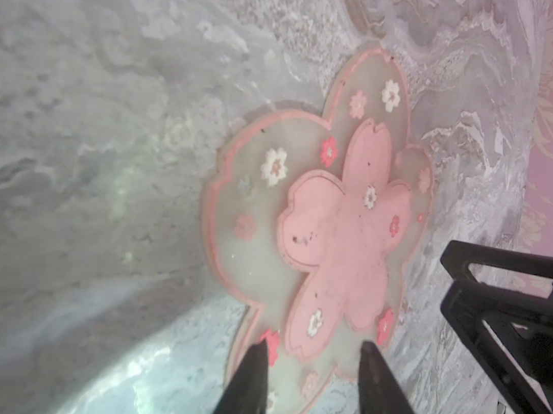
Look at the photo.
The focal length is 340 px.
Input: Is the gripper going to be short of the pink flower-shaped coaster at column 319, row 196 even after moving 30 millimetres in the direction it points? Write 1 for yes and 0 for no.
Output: 1
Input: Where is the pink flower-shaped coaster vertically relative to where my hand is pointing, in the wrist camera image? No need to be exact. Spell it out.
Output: up: sixteen millimetres
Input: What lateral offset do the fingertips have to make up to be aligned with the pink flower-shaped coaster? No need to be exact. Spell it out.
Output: right: four millimetres
